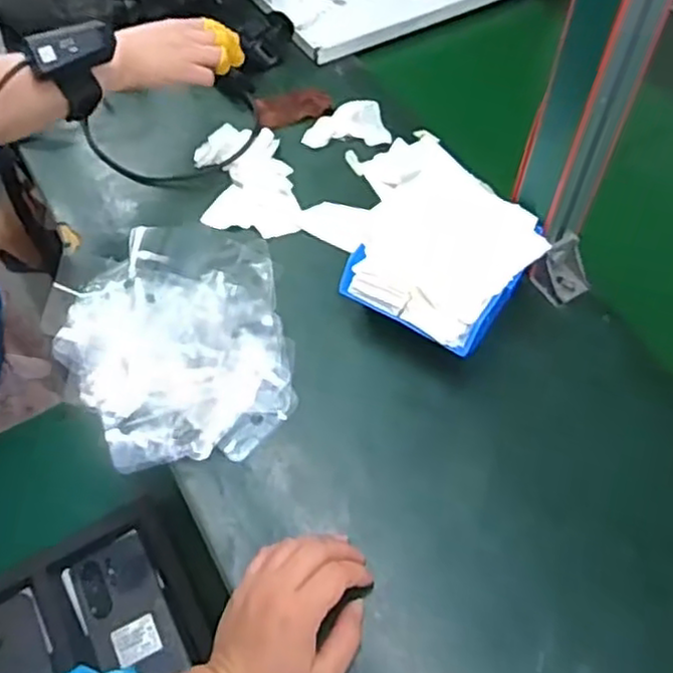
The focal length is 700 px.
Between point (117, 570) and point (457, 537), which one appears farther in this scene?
point (117, 570)

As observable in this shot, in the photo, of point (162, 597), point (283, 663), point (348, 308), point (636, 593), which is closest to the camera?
point (283, 663)

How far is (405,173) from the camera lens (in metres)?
0.69

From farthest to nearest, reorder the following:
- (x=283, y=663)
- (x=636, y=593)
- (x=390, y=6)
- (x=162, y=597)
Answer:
(x=390, y=6), (x=162, y=597), (x=636, y=593), (x=283, y=663)

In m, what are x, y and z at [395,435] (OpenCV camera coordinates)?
(0.048, 0.080, 0.563)

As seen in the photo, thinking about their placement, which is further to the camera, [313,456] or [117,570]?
[117,570]

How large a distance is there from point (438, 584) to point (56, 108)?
0.50 meters

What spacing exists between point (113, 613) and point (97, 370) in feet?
0.91

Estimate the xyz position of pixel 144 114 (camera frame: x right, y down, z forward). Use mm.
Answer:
(-216, -250, 781)

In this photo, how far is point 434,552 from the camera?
50.2 cm

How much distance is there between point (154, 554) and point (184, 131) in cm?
45.6

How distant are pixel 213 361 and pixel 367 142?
1.019 ft

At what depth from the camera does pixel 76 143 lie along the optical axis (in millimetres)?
758

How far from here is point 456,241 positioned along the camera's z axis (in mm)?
611

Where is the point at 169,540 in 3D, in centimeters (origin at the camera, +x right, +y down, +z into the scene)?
(-17.7, 21.6, 73.5)

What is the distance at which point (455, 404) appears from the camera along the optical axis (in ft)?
1.84

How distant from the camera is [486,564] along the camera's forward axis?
1.616 ft

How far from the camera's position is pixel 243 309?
1.950ft

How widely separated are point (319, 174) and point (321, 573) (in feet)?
1.37

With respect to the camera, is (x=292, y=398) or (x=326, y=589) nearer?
(x=326, y=589)

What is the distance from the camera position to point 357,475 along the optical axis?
0.54 metres

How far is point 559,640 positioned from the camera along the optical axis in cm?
46.5

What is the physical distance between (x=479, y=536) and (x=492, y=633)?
0.07 m
